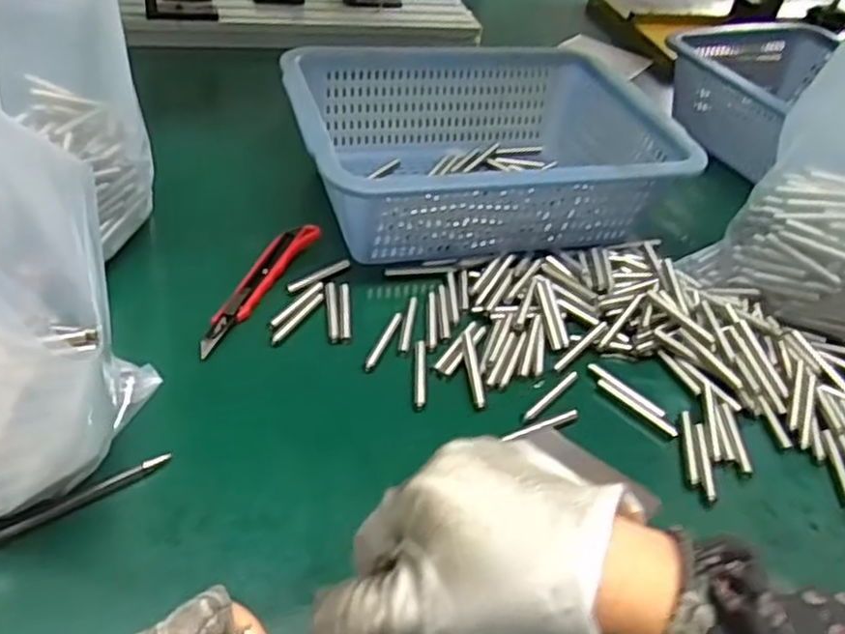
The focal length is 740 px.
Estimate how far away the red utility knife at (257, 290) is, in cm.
52.9
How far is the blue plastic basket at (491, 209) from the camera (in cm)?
63.2
